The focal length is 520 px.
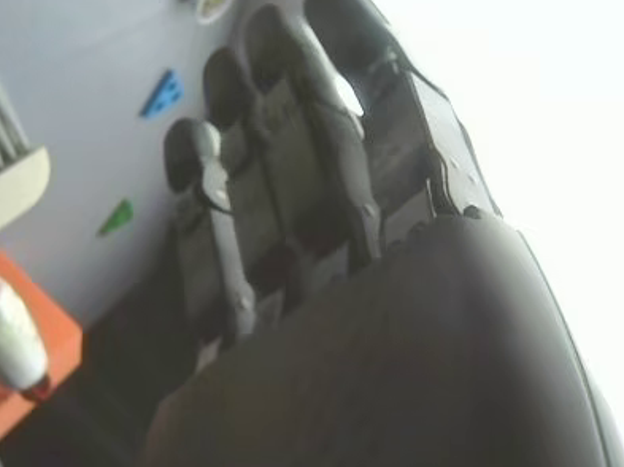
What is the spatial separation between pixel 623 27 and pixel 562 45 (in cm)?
3.7

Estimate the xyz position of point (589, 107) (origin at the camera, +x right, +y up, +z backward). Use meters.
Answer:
(0.200, 0.092, -0.395)

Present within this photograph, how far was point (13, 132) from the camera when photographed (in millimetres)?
301

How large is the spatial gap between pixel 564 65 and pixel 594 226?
15.3 cm

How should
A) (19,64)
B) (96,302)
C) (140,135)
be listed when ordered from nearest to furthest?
(19,64) → (140,135) → (96,302)

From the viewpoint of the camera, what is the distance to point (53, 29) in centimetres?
29.7

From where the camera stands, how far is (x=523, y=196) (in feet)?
1.57

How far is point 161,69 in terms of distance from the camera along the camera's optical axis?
436mm

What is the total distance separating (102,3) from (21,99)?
0.08m

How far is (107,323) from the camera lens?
89.9 centimetres

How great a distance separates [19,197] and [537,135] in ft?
1.26

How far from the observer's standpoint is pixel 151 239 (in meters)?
0.78

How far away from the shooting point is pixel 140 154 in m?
0.53

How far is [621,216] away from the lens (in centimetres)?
44.5

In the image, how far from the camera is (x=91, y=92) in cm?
37.7

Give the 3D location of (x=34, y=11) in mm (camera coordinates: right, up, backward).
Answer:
(-152, 121, -274)

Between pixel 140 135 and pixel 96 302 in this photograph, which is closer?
pixel 140 135

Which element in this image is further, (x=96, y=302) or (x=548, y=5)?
(x=96, y=302)

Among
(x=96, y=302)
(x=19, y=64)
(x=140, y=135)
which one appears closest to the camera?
(x=19, y=64)

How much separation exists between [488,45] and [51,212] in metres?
0.39

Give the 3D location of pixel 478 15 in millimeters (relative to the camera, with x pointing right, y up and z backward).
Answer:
(119, 157, -385)

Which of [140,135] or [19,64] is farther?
[140,135]

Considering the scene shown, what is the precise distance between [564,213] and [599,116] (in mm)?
101
